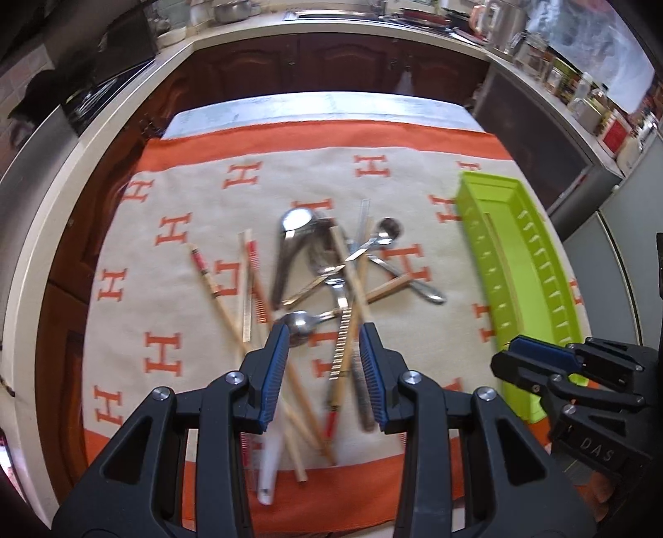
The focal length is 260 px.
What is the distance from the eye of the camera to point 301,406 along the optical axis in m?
0.19

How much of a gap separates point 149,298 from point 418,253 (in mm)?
298

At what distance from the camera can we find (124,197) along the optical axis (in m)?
0.28

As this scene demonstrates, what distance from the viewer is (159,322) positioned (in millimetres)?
216

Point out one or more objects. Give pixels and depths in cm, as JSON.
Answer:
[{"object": "large ladle", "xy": [289, 244], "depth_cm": 24.0}, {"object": "white spoon", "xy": [269, 455], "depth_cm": 16.6}]

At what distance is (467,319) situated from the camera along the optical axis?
0.23 m

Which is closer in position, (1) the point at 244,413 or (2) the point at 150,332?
(1) the point at 244,413

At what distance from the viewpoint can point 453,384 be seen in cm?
19.8

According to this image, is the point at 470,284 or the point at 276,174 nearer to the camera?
the point at 470,284

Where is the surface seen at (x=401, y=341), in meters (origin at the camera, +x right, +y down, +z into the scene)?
(0.070, 0.074, 0.219)

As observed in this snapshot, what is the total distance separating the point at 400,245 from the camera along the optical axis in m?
0.27

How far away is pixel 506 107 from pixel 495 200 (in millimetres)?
686

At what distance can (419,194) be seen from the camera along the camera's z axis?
0.30 meters

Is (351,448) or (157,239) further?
(157,239)

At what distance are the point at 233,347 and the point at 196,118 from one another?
1.452 ft

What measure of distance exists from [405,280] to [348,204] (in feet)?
0.37

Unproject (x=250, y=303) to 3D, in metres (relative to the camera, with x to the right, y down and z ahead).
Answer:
(-0.071, 0.041, 0.232)

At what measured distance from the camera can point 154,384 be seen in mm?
186
